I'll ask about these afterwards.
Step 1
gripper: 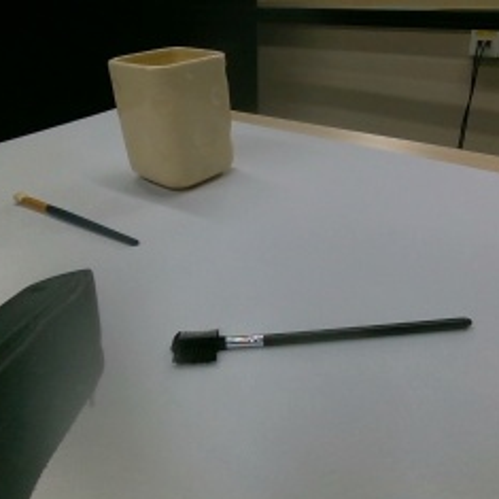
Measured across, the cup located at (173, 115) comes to 10.0 cm.
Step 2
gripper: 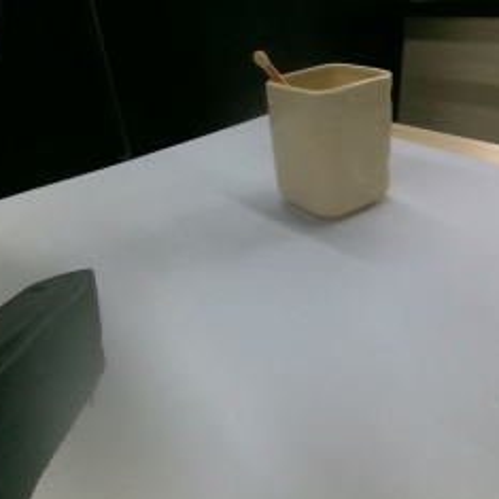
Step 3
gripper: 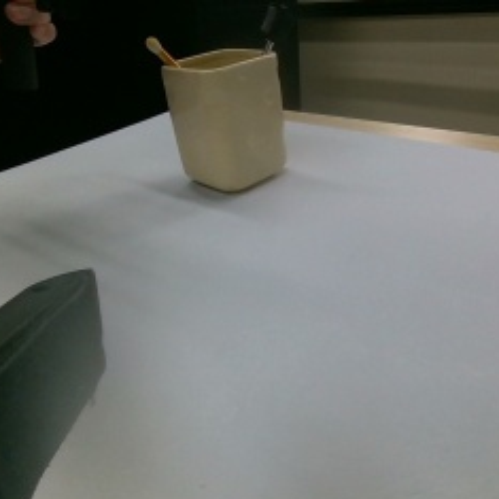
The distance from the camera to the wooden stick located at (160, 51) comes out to 39.8 cm.
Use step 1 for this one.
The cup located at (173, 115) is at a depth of 38.4 cm.
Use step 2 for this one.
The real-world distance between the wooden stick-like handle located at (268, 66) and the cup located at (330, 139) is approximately 8.5 cm.
